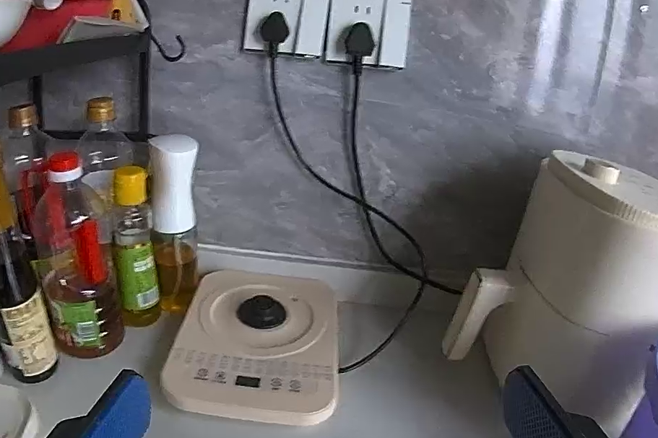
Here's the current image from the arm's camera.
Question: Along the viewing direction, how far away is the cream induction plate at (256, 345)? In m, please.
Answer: 0.452 m.

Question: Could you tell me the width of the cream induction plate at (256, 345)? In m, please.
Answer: 0.171 m.

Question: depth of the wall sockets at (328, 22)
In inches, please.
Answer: 17.0 in.

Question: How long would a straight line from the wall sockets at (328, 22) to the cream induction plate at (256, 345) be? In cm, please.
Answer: 35.3 cm.

